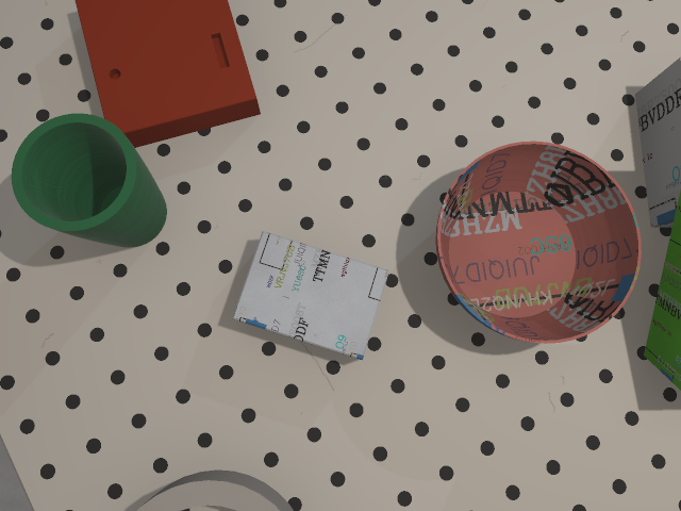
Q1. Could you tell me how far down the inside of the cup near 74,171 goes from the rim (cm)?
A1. 7.1 cm.

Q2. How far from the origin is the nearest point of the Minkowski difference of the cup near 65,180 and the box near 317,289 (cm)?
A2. 5.4 cm.

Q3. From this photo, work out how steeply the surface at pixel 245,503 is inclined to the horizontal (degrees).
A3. 0°.

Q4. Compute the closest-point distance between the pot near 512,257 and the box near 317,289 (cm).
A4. 2.6 cm.

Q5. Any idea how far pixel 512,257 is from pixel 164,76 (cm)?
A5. 21.9 cm.

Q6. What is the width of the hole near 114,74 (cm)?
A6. 0.6 cm.

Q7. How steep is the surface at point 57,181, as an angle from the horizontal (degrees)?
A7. 85°.

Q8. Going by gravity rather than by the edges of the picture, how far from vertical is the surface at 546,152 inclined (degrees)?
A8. 9°.

